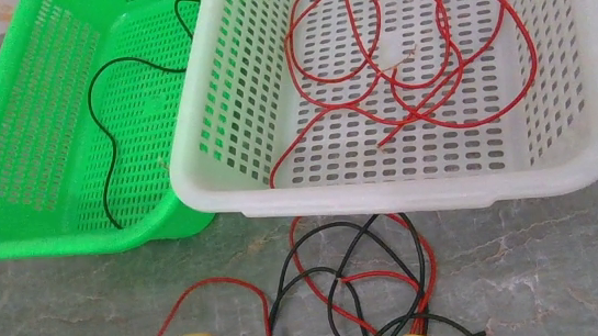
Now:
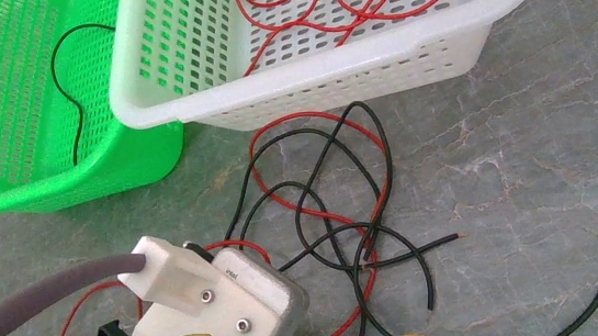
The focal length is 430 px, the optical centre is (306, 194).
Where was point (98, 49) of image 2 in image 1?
[137, 84]
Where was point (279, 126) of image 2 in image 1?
hidden
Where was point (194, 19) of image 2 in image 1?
[250, 88]
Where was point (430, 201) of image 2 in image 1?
[464, 311]
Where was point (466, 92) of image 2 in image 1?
[508, 209]
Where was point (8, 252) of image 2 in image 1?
[21, 275]
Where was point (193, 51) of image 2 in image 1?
[247, 121]
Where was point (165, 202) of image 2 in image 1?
[194, 257]
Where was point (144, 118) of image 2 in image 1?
[205, 202]
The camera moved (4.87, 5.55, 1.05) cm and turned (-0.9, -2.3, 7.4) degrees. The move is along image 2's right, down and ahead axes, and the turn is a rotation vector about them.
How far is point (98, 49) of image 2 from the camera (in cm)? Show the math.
In image 1: (137, 84)
Lens distortion: small
With the camera's turn undone = (137, 84) rotated by (0.9, 2.3, -7.4) degrees = (143, 100)
Parallax in y = 100 − 49 = 51 px
Pixels from centre = 100 − 194 = -94 px
Depth = (focal length × move down − pixels from centre × move ahead) / parallax = (430 × 5.55 − (-94) × 1.05) / 51 = (2386.5 − (-98.7)) / 51 = 2485.2 / 51 = 48.7 cm
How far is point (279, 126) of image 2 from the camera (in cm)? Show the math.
In image 1: hidden, so can't triangulate
Depth by eye ≈ 35.0 cm
